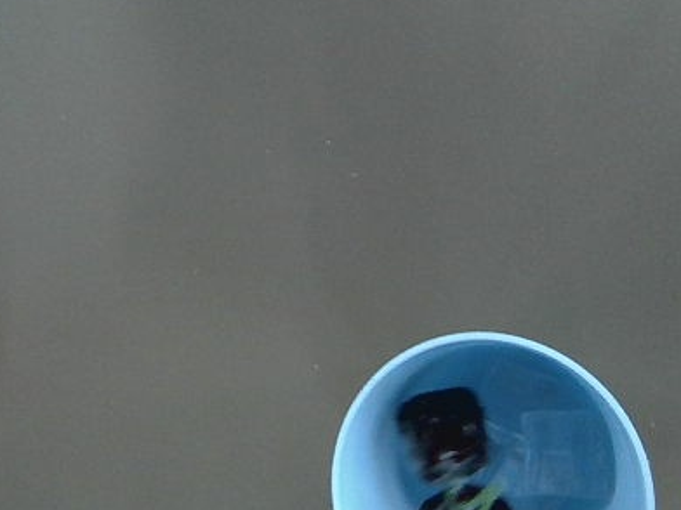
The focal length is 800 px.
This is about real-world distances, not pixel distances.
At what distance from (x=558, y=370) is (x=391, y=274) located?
0.254ft

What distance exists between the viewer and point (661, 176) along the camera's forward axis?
262 millimetres

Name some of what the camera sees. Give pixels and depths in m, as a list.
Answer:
- single ice cube [563, 464]: 0.246 m
- cherries [447, 446]: 0.249 m

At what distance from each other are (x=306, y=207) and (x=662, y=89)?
12.8cm

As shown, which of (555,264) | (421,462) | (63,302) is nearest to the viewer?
(421,462)

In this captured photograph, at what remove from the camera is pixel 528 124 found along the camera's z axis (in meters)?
0.275

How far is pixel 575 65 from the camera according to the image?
10.66 inches

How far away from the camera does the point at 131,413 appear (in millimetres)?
316

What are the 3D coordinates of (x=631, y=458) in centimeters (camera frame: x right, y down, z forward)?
(7.1, 5.0, 20.2)

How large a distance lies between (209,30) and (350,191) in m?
0.088

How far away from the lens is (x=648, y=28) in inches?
10.41

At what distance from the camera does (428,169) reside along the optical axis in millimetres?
285

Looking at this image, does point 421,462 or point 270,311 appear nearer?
point 421,462

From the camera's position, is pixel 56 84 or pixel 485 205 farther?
pixel 56 84

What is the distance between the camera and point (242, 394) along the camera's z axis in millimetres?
303

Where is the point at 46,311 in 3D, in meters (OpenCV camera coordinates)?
(-0.121, 0.023, 0.329)

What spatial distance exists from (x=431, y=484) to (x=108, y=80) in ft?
0.660

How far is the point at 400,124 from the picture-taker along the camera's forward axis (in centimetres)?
28.8
